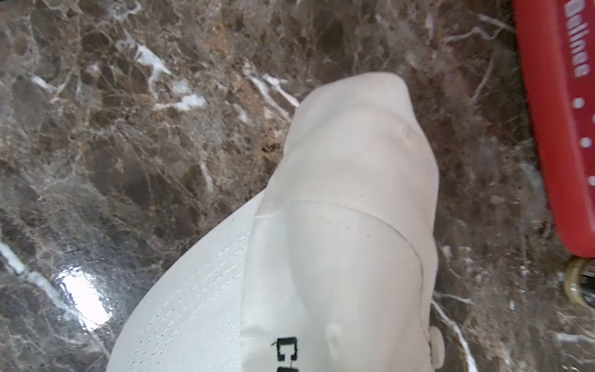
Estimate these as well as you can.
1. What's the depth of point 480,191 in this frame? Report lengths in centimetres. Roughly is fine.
approx. 24 cm
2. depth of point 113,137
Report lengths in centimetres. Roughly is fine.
approx. 22 cm
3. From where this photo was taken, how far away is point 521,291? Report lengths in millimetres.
approx. 241 mm
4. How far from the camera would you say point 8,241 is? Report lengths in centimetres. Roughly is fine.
approx. 21 cm
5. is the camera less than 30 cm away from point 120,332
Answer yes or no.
yes
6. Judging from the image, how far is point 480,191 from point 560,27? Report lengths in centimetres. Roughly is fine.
approx. 11 cm
